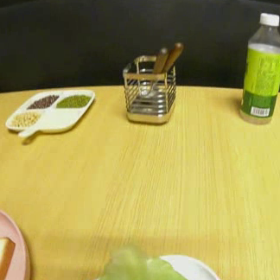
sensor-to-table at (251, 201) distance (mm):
310
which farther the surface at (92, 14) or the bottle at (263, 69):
surface at (92, 14)
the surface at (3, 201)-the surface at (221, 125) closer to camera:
surface at (3, 201)
